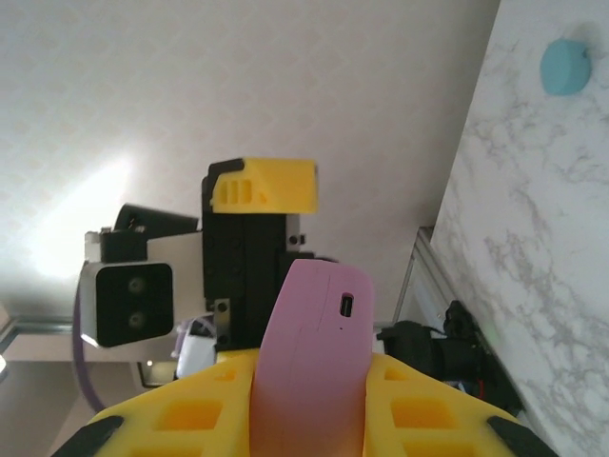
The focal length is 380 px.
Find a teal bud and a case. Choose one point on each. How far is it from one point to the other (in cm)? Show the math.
Teal bud: at (566, 67), depth ~ 37.8 cm
Case: at (319, 362), depth ~ 7.8 cm
Gap in the image plane ~ 32.7 cm
Depth gap = 37.8 - 7.8 = 30.0 cm
Straight-line distance = sqrt(gap in the image plane**2 + depth gap**2) = sqrt(32.7**2 + 30.0**2) = 44.4 cm
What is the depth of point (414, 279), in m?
0.82
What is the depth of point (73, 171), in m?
0.68
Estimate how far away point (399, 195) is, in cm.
76.4
